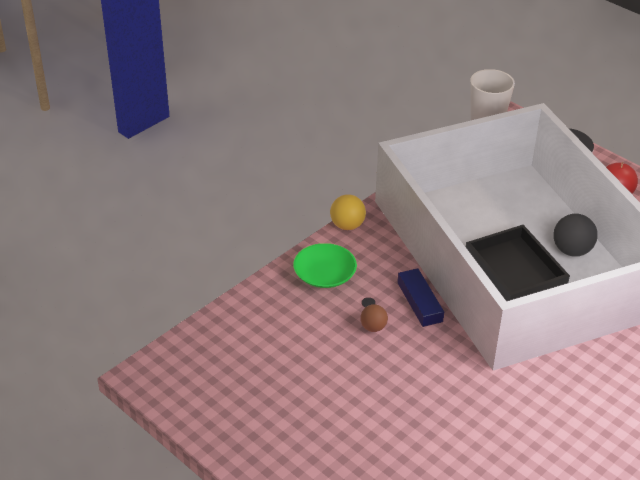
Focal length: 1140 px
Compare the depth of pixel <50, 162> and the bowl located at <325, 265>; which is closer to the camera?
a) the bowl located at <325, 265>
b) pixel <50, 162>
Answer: a
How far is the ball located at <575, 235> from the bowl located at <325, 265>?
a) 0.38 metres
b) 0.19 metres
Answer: a
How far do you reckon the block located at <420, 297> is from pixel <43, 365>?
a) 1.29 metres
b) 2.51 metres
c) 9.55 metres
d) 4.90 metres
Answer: a
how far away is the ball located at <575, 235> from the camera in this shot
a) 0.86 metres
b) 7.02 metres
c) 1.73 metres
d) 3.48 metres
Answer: c
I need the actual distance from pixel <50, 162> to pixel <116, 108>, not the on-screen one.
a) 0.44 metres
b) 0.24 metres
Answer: b
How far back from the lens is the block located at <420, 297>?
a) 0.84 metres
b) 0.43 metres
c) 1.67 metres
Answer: c
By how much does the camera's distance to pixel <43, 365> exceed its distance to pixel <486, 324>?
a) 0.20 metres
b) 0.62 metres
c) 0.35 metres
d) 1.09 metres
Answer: d
